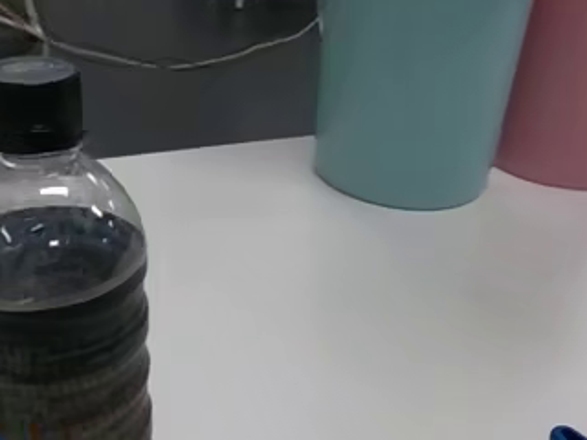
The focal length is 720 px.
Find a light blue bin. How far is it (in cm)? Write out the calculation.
Position in the image: (426, 17)
Edge pixels: (323, 37), (518, 52)
Apparent size = sqrt((518 - 323)^2 + (52 - 37)^2) = 196 px
Actual size ≈ 14.4 cm
Distance = focal length * actual size / apparent size = 720 * 14.4 / 196 = 52.9 cm
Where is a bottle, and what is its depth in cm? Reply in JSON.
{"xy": [41, 274], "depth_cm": 21.6}
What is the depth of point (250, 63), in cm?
396.6
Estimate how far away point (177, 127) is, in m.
3.076
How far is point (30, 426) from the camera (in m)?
0.240
